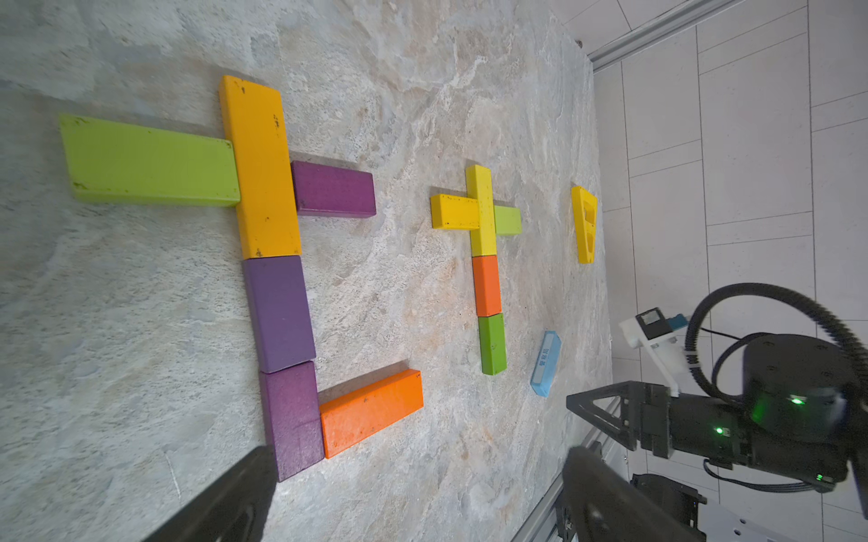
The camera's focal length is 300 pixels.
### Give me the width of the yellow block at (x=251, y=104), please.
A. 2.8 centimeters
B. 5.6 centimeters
A.

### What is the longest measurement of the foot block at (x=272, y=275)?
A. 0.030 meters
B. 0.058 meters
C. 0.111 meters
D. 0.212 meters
B.

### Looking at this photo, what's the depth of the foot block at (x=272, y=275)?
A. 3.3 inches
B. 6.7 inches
B.

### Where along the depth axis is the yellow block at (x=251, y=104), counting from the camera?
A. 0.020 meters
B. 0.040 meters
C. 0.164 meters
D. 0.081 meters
C.

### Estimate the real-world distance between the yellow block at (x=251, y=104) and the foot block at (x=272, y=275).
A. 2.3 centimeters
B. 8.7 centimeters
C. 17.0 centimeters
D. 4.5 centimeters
B.

